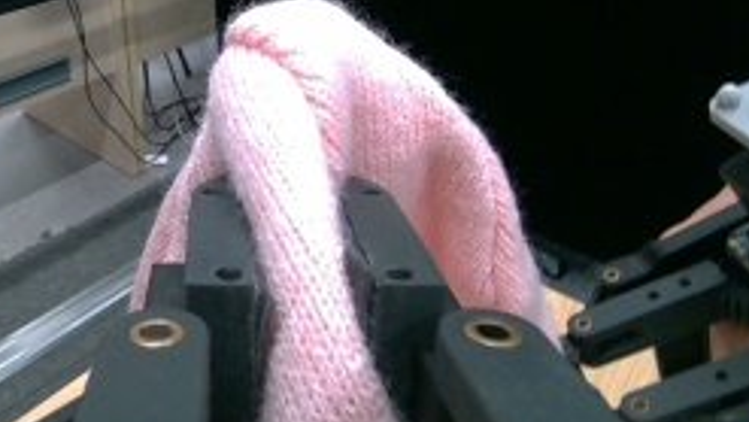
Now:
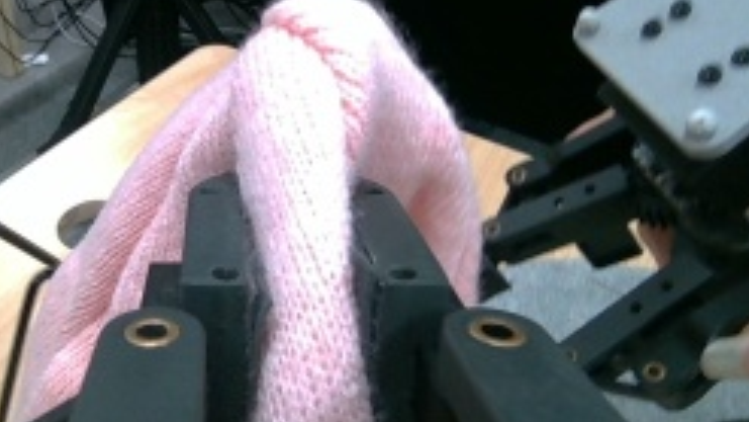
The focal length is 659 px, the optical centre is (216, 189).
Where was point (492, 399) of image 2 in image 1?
on the gripper
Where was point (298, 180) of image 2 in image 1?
moved
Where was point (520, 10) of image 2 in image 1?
[624, 158]
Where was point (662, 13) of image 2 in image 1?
moved
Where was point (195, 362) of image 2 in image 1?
on the gripper
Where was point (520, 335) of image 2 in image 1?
on the gripper
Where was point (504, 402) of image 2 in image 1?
on the gripper
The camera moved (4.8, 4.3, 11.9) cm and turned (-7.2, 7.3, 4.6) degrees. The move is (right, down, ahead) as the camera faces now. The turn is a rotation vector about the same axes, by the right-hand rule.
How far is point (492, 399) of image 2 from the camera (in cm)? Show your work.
In image 1: it moves with the camera, so can't triangulate
Depth by eye ≈ 6.3 cm
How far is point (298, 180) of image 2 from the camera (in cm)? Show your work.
In image 1: it moved, so can't triangulate
Depth by eye ≈ 9.4 cm
